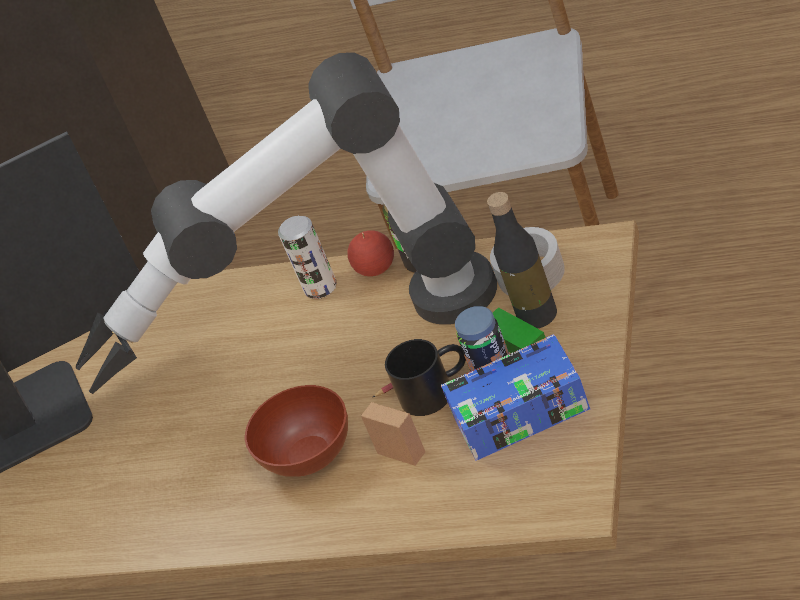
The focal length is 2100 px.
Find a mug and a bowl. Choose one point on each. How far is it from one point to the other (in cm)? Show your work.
Mug: at (420, 375), depth ≈ 293.4 cm
Bowl: at (298, 430), depth ≈ 302.6 cm
Offset across the image ≈ 19.3 cm
Depth offset = 302.6 - 293.4 = 9.2 cm
Distance = sqrt(offset across the image^2 + depth offset^2) = sqrt(19.3^2 + 9.2^2) = 21.4 cm
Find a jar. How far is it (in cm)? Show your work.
Position in the image: (480, 337)
Edge pixels: (469, 308), (489, 362)
Apparent size = sqrt((489 - 469)^2 + (362 - 308)^2) = 58 px
Actual size ≈ 8.1 cm
Distance from the camera = focal length * actual size / apparent size = 2100 * 8.1 / 58 = 293.3 cm
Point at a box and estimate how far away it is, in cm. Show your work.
Position in the image: (393, 433)
Edge pixels: (381, 405), (406, 462)
Apparent size = sqrt((406 - 381)^2 + (462 - 405)^2) = 62 px
Actual size ≈ 9.1 cm
Distance from the camera = focal length * actual size / apparent size = 2100 * 9.1 / 62 = 308.2 cm
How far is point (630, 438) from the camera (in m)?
4.079
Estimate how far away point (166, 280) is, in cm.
296.4
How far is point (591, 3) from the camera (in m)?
5.107
